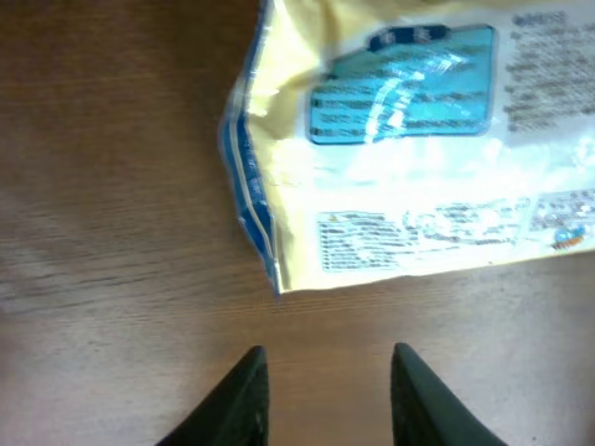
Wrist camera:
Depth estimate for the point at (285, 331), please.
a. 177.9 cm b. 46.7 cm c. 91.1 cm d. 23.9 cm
d
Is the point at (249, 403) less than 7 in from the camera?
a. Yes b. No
a
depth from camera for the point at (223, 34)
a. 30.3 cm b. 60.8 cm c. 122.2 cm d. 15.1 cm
d
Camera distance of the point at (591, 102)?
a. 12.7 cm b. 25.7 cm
a
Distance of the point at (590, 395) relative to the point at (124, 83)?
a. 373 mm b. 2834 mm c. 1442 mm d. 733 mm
a
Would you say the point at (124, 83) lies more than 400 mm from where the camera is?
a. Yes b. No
b
